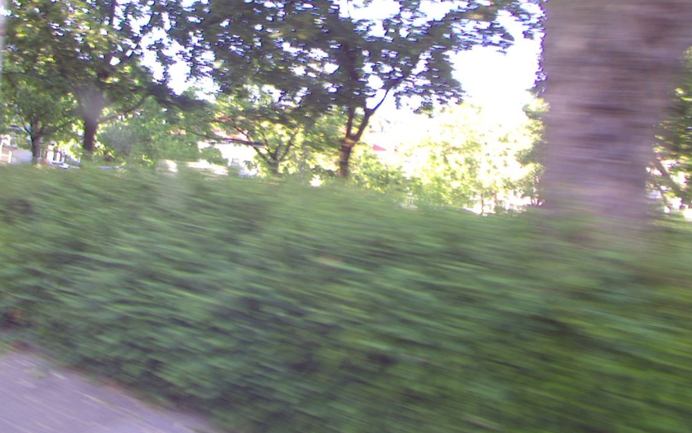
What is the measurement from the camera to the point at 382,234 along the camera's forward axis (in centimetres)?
401

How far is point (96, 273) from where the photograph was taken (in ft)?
15.1

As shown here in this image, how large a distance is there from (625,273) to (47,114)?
3540 centimetres

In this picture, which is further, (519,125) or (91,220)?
(519,125)

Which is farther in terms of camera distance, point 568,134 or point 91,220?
point 91,220

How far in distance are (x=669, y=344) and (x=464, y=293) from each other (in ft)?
2.93

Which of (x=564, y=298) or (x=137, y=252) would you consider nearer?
(x=564, y=298)

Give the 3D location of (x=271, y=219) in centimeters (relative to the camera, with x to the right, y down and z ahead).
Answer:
(-55, 2, 460)

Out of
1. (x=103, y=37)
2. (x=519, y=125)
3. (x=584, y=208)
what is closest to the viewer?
(x=584, y=208)

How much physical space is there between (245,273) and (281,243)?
11.8 inches

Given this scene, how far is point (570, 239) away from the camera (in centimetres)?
374

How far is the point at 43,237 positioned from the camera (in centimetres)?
472

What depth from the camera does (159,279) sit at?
4018mm

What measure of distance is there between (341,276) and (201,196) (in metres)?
1.74

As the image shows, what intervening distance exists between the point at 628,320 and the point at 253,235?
2.37 m

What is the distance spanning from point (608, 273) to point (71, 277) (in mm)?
3520

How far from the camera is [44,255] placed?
453cm

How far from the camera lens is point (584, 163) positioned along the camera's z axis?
12.4ft

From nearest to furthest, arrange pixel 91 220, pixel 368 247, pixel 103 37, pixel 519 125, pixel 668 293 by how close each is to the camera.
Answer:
pixel 668 293, pixel 368 247, pixel 91 220, pixel 103 37, pixel 519 125

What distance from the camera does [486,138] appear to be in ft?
222

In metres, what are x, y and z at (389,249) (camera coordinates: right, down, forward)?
(0.25, 0.20, 4.01)

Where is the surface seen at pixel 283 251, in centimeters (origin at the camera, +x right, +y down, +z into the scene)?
(-40, 21, 394)

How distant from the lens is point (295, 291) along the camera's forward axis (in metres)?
3.56
